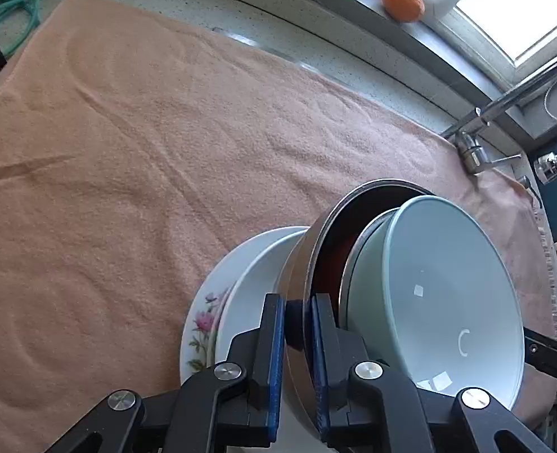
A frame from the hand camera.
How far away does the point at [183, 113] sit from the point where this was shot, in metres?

I'd say 0.275 metres.

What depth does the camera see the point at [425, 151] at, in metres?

0.443 metres, roughly.

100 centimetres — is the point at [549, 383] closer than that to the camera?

yes

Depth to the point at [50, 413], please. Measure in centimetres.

Somewhere near 15.4 centimetres.

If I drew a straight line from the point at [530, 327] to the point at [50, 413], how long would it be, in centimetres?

That's roughly 61.0 centimetres.

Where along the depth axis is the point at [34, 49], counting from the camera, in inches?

Its depth is about 8.6 inches.

